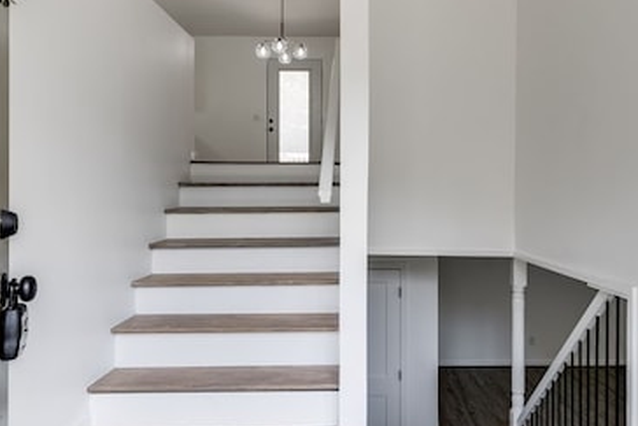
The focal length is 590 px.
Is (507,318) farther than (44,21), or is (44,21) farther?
(507,318)

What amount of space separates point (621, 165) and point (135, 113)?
2498 mm

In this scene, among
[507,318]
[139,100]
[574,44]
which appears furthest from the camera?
[507,318]

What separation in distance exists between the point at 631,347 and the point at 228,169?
12.8 ft

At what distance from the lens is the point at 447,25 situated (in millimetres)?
3766

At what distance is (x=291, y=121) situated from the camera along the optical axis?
29.1 feet

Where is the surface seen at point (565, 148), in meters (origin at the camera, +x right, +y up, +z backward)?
(1.29, 0.34, -2.99)

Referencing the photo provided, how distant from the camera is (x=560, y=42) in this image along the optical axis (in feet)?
10.00

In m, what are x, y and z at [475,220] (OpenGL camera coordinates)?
(1.05, -0.05, -3.84)

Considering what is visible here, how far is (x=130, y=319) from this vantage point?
10.2ft

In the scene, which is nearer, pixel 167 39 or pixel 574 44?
pixel 574 44

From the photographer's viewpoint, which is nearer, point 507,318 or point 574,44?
point 574,44

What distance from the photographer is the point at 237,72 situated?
872cm

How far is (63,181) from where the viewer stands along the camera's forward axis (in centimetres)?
241

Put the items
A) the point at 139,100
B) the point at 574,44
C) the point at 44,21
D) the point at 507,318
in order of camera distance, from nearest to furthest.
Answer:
the point at 44,21, the point at 574,44, the point at 139,100, the point at 507,318

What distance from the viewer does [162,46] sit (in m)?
3.83

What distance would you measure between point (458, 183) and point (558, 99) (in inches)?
36.7

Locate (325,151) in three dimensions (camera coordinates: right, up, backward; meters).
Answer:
(0.04, 0.36, -3.51)

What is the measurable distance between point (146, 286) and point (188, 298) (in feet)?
0.75

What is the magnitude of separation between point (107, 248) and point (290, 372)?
106 centimetres

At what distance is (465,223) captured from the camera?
3.85 metres

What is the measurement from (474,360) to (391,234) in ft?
12.8

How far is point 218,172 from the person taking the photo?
5361mm
